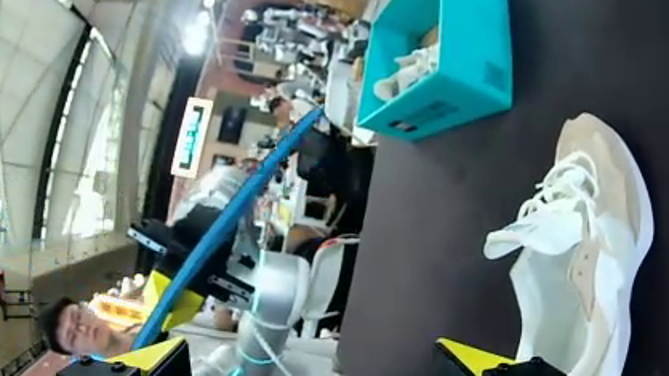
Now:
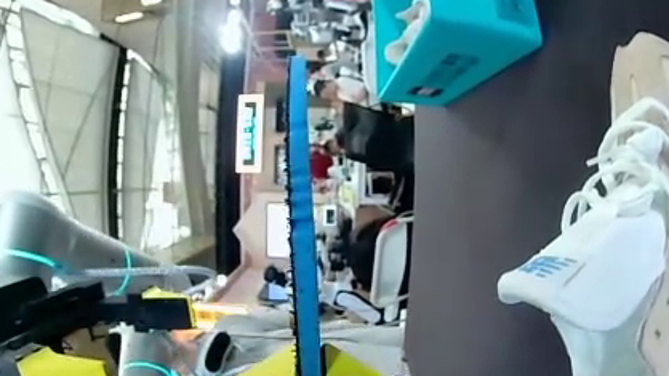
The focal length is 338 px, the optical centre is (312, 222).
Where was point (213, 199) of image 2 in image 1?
[142, 197]
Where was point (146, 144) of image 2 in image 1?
[87, 128]
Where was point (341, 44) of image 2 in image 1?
[301, 67]
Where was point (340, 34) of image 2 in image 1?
[303, 57]
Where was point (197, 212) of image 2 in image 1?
[123, 207]
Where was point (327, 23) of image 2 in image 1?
[294, 44]
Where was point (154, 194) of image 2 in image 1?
[85, 181]
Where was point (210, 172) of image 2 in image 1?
[144, 168]
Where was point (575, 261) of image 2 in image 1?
[531, 225]
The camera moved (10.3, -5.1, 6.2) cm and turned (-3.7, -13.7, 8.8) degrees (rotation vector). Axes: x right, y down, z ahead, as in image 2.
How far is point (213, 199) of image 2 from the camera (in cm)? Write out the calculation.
Match in image 1: (142, 197)
Lens distortion: too large to triangulate
Depth: about 739.9 cm
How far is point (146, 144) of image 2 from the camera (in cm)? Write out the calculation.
Match in image 1: (87, 128)
Lens distortion: too large to triangulate
Depth: about 622.7 cm
